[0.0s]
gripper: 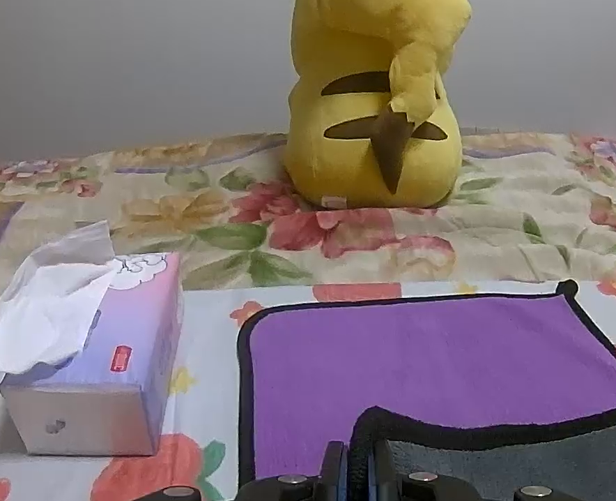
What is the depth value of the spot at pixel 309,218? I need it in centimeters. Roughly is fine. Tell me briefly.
59 centimeters or so.
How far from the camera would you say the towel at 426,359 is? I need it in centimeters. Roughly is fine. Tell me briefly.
Close to 35 centimeters.
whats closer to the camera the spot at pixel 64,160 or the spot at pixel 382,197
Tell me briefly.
The spot at pixel 382,197, by the look of it.
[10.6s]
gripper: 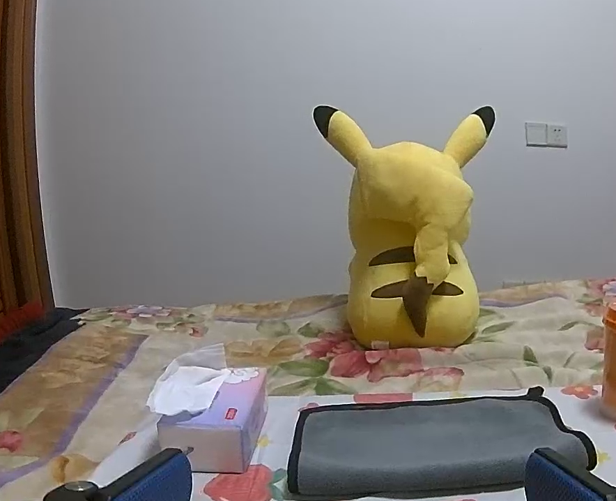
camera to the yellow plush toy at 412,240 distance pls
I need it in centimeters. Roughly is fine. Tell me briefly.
84 centimeters from the camera.
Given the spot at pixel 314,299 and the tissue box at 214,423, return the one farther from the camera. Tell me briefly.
The spot at pixel 314,299 is more distant.
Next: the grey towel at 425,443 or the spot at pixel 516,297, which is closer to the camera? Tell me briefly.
Closer: the grey towel at 425,443
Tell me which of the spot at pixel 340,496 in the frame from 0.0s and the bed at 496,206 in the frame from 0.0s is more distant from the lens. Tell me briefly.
The bed at 496,206 in the frame from 0.0s, by depth.
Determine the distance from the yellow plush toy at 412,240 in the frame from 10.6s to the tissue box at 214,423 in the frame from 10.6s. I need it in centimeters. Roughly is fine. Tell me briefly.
approx 49 centimeters
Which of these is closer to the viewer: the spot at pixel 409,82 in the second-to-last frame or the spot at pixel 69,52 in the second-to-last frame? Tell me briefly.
The spot at pixel 409,82 in the second-to-last frame is in front.
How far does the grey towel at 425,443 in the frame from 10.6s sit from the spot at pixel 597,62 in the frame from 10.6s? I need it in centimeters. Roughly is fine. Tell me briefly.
I'd say 181 centimeters.
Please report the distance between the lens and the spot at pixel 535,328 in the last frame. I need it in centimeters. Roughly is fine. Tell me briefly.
The camera is 91 centimeters from the spot at pixel 535,328 in the last frame.
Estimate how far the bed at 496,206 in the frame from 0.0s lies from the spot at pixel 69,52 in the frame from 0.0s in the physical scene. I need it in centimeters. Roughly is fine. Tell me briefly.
Just about 139 centimeters.
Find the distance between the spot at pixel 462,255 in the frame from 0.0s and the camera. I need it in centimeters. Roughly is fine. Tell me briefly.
It's roughly 54 centimeters from the lens.
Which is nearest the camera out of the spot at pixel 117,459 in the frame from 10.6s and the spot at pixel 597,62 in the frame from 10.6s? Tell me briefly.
Should be the spot at pixel 117,459 in the frame from 10.6s.
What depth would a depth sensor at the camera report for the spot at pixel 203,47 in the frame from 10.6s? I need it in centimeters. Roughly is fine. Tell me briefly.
The spot at pixel 203,47 in the frame from 10.6s sits about 179 centimeters away.
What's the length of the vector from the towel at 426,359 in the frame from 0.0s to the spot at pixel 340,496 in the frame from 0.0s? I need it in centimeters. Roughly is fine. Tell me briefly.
About 26 centimeters, straight-line.
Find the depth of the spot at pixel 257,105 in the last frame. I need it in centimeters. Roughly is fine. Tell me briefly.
Around 181 centimeters.
